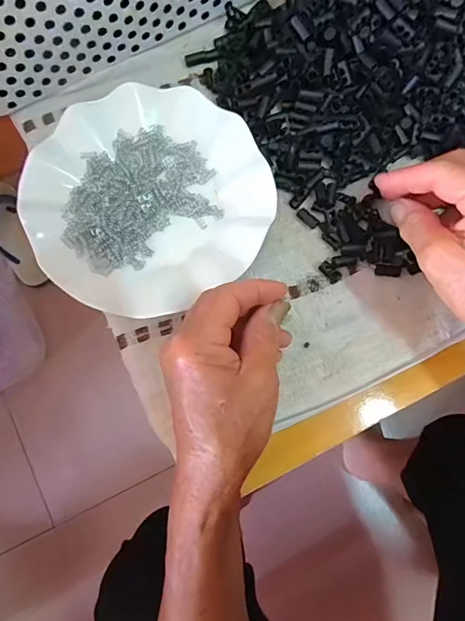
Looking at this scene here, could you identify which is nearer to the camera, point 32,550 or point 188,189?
point 188,189

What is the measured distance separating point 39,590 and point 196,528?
2.555 feet

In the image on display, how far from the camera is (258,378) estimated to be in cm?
23.5

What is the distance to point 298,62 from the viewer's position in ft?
1.06

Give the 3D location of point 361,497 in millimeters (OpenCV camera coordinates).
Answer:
(234, 340, 747)

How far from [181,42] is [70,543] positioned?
89.4cm

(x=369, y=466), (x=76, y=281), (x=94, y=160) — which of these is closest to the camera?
(x=76, y=281)

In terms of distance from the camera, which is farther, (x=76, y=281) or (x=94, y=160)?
(x=94, y=160)

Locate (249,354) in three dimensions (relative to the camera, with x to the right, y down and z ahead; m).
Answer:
(0.010, 0.026, 0.246)

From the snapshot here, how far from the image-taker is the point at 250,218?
1.043 ft

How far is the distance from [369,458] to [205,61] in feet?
2.22

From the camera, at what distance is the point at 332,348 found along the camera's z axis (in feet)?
1.03

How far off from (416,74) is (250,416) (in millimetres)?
298

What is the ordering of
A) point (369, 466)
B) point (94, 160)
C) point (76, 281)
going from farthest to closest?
point (369, 466)
point (94, 160)
point (76, 281)

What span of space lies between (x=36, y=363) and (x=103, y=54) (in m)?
0.62

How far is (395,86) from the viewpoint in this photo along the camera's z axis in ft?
1.09

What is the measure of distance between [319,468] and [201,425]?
2.051 feet

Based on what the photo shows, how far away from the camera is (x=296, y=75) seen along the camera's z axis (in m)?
0.33

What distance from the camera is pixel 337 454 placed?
76.8 centimetres

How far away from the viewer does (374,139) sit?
1.082ft

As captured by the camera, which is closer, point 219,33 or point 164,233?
point 164,233

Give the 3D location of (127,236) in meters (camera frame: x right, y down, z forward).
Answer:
(-0.081, -0.058, 0.317)

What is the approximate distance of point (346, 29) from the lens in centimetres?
31.5
